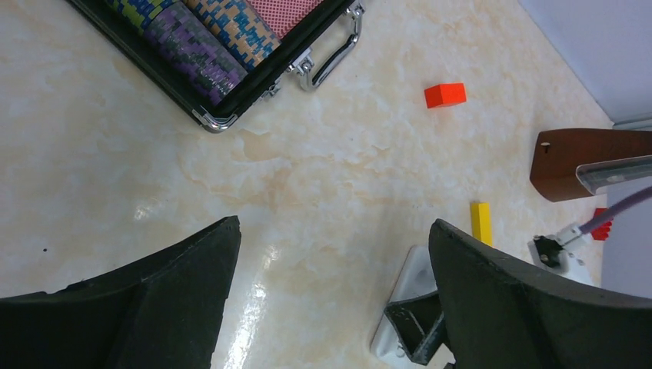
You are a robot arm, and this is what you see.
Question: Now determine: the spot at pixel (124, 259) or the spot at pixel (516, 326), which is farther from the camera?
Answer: spot at pixel (124, 259)

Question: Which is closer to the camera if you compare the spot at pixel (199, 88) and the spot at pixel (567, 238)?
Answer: spot at pixel (199, 88)

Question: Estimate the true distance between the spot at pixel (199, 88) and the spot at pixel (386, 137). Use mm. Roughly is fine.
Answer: 218

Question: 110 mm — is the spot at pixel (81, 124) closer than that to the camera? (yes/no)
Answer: No

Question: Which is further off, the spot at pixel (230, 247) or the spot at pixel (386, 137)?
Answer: spot at pixel (386, 137)

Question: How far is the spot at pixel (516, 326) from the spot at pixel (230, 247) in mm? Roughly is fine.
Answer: 105

